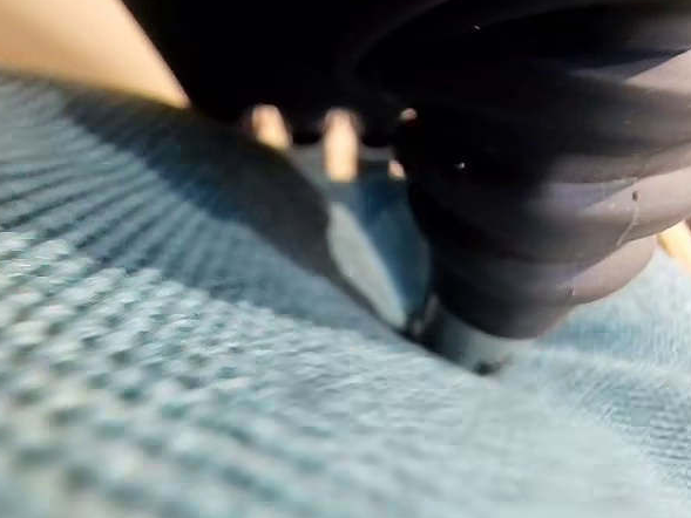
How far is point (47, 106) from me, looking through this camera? Point (47, 106) lies at roughly 8.5 cm from the camera.
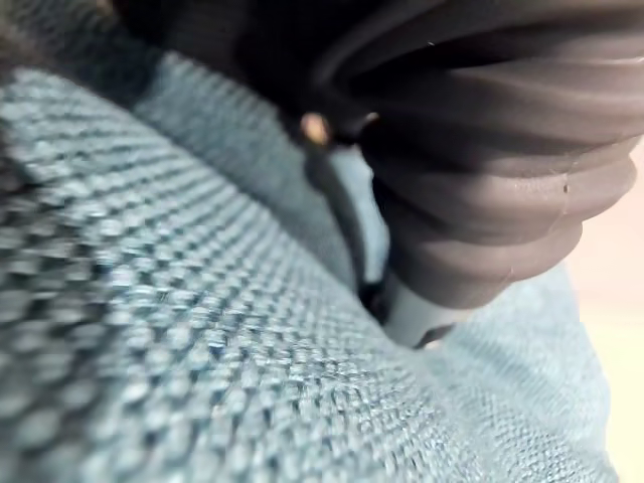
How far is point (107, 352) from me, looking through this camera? Point (107, 352) lies at roughly 3.7 cm from the camera.
